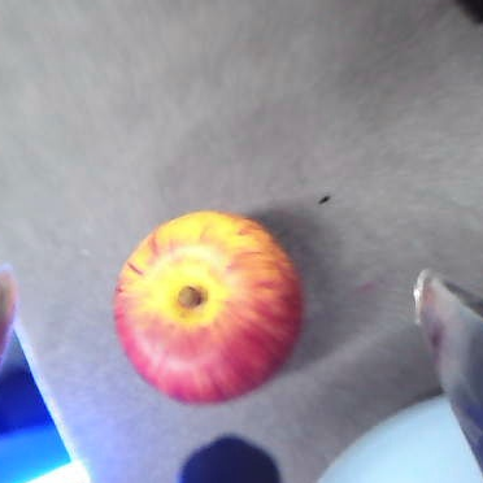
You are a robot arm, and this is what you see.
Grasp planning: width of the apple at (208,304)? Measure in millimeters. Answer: 66
